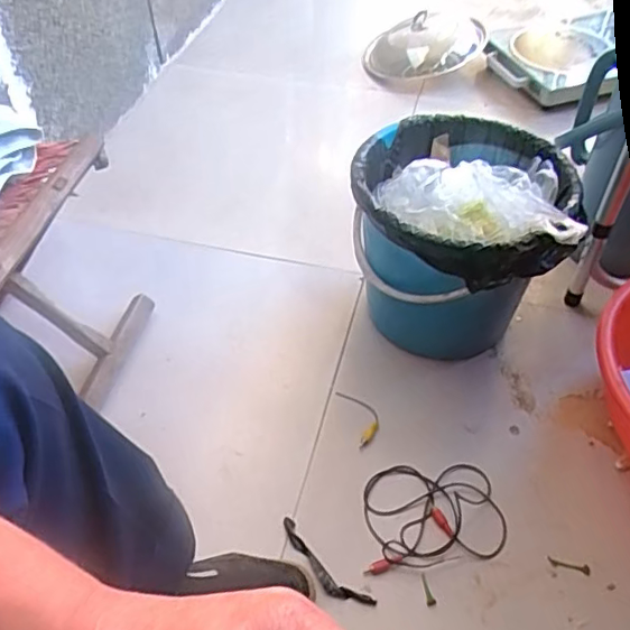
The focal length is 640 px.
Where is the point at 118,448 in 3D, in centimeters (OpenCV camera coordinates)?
(-14.9, 10.1, 48.6)

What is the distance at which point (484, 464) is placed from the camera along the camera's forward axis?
0.792 meters

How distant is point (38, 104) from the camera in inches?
42.81

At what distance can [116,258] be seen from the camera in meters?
1.039

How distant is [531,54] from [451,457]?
90.9 cm

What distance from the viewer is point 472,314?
846mm

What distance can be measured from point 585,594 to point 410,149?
57.2 centimetres

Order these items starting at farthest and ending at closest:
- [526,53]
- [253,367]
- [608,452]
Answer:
[526,53], [253,367], [608,452]

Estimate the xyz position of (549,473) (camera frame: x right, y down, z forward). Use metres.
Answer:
(0.287, 0.194, 0.786)

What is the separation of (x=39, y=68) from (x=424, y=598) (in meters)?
0.987

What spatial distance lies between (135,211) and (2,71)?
289mm

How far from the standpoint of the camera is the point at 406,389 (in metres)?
0.874

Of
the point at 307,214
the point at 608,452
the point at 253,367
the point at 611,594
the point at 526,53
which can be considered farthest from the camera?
the point at 526,53

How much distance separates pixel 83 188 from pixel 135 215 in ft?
0.343

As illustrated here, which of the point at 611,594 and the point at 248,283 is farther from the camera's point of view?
the point at 248,283

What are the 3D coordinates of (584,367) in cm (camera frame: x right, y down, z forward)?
(36.7, 7.1, 87.4)

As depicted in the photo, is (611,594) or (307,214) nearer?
(611,594)

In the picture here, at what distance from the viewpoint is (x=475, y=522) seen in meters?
0.745

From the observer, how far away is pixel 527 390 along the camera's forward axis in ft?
2.831

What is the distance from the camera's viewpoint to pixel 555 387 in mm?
862

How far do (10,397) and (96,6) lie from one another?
3.285ft

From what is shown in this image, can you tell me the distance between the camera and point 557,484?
0.776m

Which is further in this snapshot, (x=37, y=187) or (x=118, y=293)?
(x=118, y=293)
